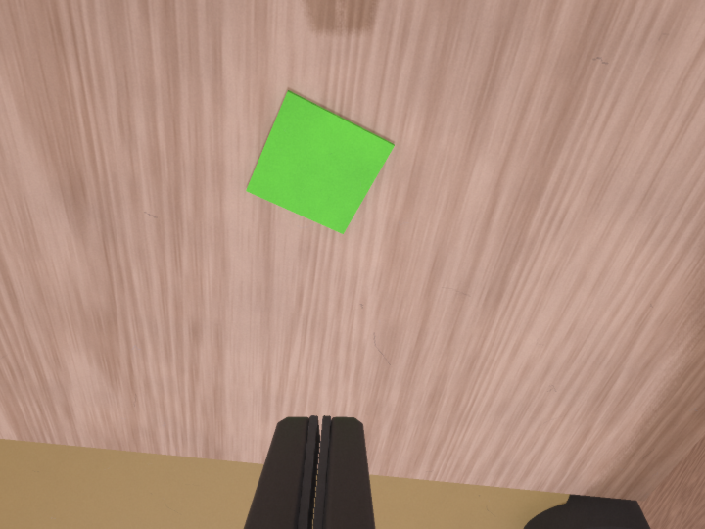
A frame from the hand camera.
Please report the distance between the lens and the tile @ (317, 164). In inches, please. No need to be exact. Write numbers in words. Eight inches.
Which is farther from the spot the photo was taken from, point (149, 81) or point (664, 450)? Point (664, 450).
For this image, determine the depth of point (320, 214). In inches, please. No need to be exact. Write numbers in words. Eight inches.
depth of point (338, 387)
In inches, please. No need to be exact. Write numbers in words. Eleven inches.
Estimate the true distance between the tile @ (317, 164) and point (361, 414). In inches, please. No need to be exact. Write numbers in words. Six inches.
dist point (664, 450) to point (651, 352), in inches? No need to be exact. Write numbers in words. Four inches.
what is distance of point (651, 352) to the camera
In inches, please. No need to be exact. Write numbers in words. Ten inches.
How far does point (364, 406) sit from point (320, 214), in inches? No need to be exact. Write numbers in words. Five inches.
